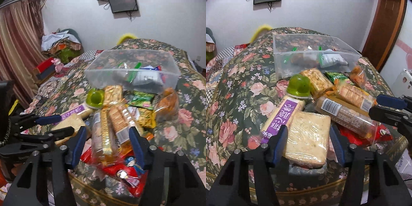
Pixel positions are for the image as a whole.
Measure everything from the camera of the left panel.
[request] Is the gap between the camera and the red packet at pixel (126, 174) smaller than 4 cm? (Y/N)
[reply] N
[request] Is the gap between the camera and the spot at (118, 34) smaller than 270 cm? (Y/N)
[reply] Y
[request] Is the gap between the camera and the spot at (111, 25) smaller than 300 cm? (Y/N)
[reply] Y
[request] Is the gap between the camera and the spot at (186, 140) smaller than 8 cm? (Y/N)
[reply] N
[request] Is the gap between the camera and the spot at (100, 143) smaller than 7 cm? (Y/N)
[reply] N
